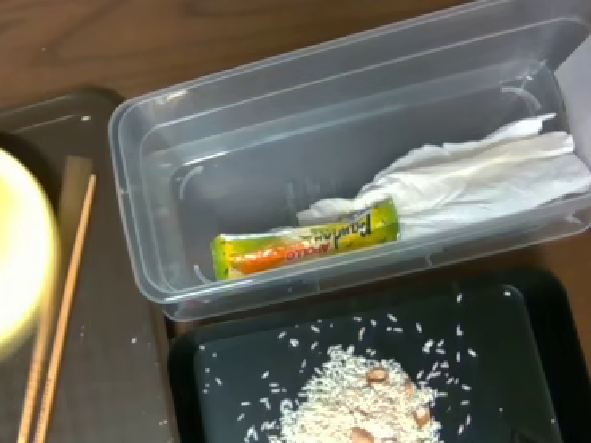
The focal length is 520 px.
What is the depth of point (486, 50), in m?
0.35
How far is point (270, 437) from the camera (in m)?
0.38
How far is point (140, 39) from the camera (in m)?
0.44
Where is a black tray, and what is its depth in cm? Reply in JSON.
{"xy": [524, 375], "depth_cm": 36.1}
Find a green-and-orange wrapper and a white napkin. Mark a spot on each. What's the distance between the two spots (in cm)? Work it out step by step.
Green-and-orange wrapper: pixel (252, 254), depth ≈ 37.0 cm
White napkin: pixel (457, 184), depth ≈ 36.3 cm
Offset across the image ≈ 15.3 cm
Depth offset = 37.0 - 36.3 = 0.7 cm
Distance = √(offset across the image² + depth offset²) = √(15.3² + 0.7²) = 15.3 cm
